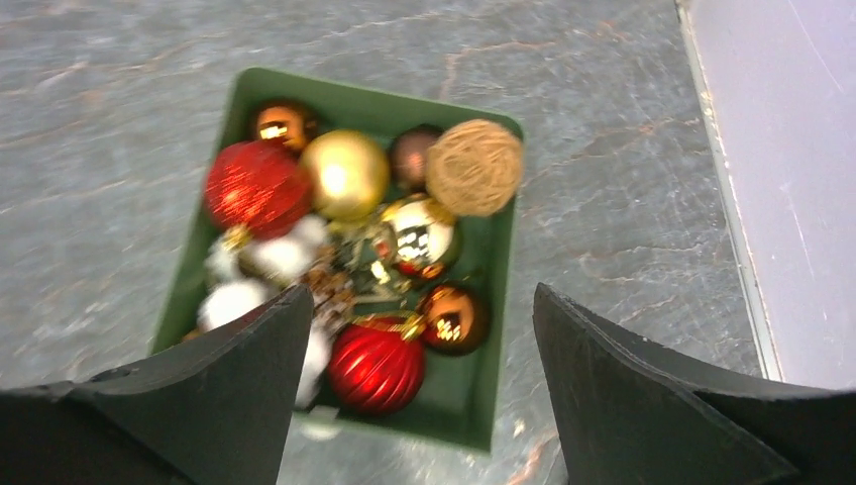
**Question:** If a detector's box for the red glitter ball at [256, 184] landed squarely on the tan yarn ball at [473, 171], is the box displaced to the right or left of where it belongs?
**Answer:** Right.

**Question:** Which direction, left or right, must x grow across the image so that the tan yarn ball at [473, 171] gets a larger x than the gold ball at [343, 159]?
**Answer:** Right.

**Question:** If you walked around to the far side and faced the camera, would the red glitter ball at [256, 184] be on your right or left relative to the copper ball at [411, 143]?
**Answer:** Right.

